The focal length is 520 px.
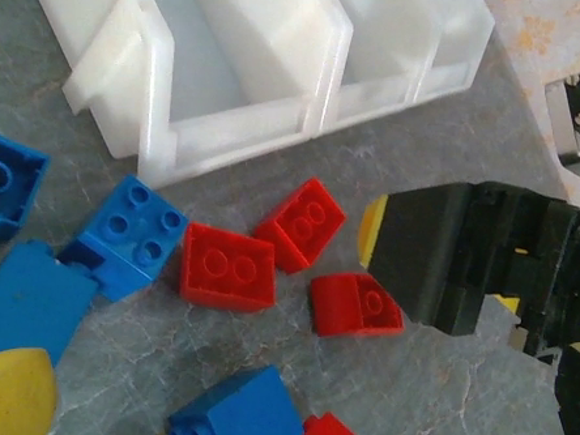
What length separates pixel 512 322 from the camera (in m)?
0.429

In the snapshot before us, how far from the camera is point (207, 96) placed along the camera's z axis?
0.294 m

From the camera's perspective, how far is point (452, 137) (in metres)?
0.478

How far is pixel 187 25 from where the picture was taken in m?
0.304

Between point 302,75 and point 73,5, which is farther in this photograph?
point 302,75

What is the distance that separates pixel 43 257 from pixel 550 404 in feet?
1.331

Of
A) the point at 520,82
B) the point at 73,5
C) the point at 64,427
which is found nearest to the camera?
the point at 64,427

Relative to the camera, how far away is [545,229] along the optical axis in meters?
0.194

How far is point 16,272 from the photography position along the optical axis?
17.3cm

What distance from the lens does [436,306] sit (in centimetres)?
20.8

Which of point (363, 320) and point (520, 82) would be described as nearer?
point (363, 320)

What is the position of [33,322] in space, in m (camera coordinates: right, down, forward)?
(-0.084, 0.034, 0.171)

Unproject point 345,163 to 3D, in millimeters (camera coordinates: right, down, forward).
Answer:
(39, -38, 359)

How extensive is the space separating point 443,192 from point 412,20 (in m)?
0.206

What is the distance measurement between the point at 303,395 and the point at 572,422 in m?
0.193

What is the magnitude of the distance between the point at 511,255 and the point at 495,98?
44.2 centimetres

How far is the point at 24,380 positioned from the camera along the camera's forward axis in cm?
9.0

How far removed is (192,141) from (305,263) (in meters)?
0.088

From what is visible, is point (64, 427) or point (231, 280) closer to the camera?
point (64, 427)

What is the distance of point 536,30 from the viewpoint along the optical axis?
0.678 metres

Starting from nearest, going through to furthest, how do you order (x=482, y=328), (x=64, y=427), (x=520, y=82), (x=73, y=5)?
1. (x=64, y=427)
2. (x=73, y=5)
3. (x=482, y=328)
4. (x=520, y=82)

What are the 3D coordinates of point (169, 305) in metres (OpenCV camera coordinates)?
(-0.055, 0.040, 0.239)

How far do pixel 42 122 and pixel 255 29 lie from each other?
0.429 feet
